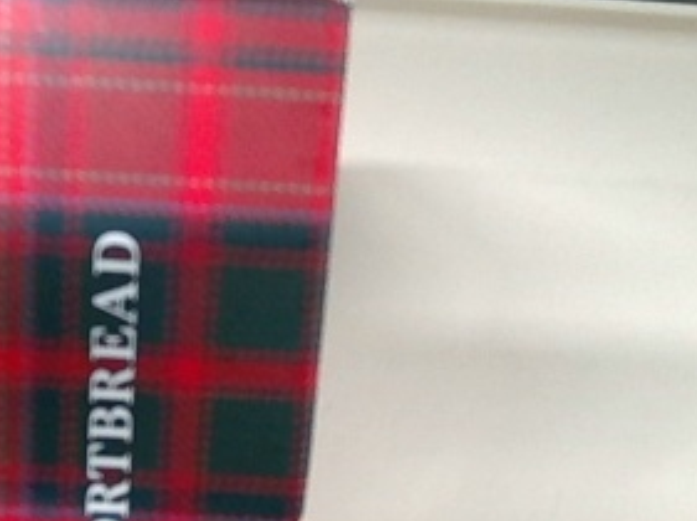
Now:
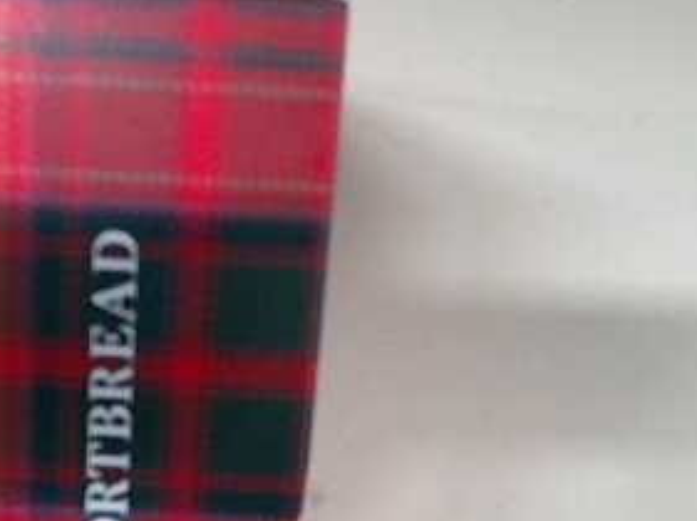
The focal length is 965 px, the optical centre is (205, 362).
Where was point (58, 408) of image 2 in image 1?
moved
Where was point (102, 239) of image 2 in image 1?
moved
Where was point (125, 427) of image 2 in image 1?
moved
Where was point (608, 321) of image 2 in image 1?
[507, 321]
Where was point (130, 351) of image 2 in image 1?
moved
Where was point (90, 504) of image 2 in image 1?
moved
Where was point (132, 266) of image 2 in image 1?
moved
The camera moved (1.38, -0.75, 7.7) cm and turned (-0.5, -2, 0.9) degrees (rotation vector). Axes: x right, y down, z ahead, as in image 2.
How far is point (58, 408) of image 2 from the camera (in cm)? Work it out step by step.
Same point in image 1: it moved, so can't triangulate
Estimated depth ~ 9.1 cm
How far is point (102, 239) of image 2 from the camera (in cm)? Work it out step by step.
Same point in image 1: it moved, so can't triangulate
Estimated depth ~ 8.8 cm
